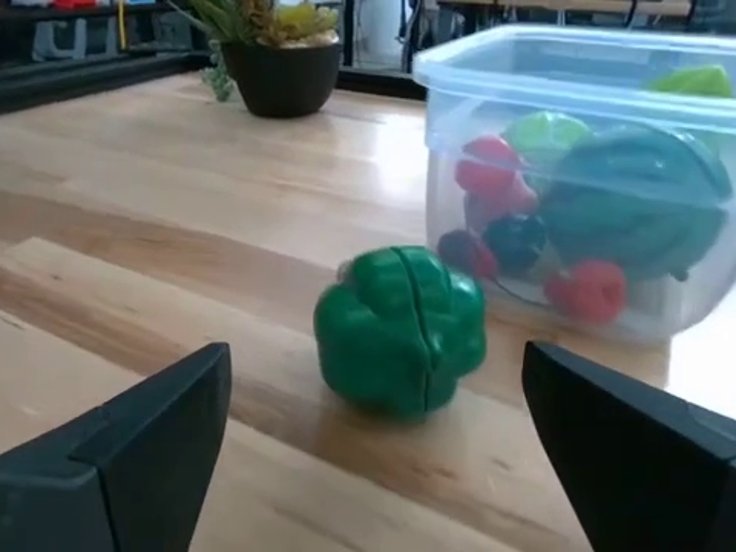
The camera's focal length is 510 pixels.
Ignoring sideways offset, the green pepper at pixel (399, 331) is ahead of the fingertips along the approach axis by 16 millimetres.
